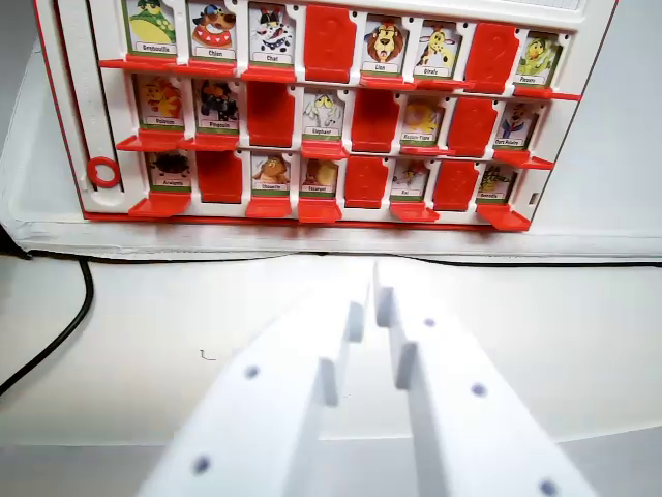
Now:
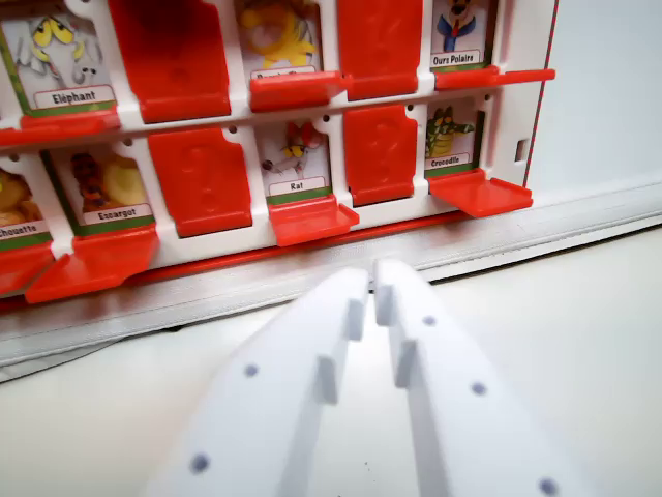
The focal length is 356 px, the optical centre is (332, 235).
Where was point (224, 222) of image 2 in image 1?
[367, 204]
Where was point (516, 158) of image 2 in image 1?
[530, 202]
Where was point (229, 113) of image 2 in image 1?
[388, 152]
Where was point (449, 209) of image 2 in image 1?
[485, 223]
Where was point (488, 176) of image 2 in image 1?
[511, 209]
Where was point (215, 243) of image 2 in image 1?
[359, 213]
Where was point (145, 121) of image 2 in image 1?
[351, 150]
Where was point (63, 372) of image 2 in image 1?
[264, 262]
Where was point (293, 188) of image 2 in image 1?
[402, 193]
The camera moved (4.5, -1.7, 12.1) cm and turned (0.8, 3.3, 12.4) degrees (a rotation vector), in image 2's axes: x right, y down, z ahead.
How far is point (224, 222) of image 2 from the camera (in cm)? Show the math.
In image 1: (367, 204)
Lens distortion: small
Corrected for the turn = (367, 204) rotated by (-0.8, -3.3, -12.4) degrees = (340, 205)
Disparity in x = 340 − 224 = 116 px
Pixels from centre = 340 − 332 = 8 px
Depth = (focal length × move right − pixels from centre × move ahead) / disparity = (356 × 4.5 − 8 × 12.1) / 116 = (1602 − 96.8) / 116 = 1505.2 / 116 = 13.0 cm
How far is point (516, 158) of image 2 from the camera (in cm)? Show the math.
In image 1: (530, 202)
Lens distortion: small
Corrected for the turn = (530, 202) rotated by (-0.8, -3.3, -12.4) degrees = (493, 170)
Disparity in x = 493 − 516 = -23 px
Pixels from centre = 493 − 332 = 161 px
Depth = (focal length × move right − pixels from centre × move ahead) / disparity = (356 × 4.5 − 161 × 12.1) / (-23) = (1602 − 1948.1) / (-23) = -346.1 / (-23) = 15.0 cm
